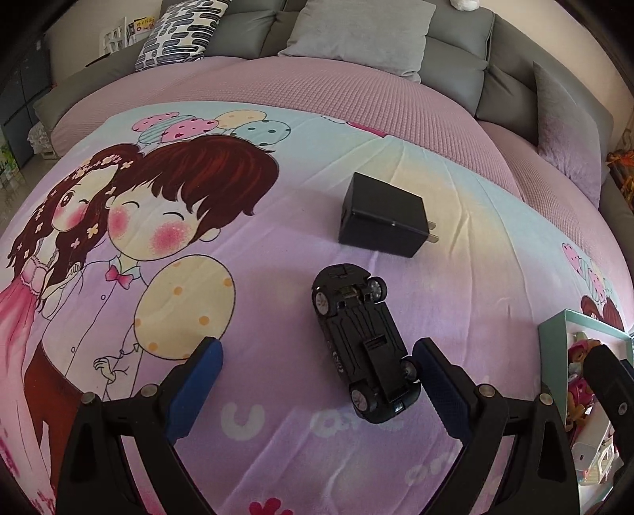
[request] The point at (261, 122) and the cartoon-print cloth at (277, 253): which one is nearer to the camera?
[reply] The cartoon-print cloth at (277, 253)
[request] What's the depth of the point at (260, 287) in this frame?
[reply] 12.9 cm
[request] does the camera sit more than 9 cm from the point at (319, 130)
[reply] Yes
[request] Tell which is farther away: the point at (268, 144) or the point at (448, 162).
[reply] The point at (448, 162)
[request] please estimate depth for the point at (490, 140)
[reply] 38.0 cm
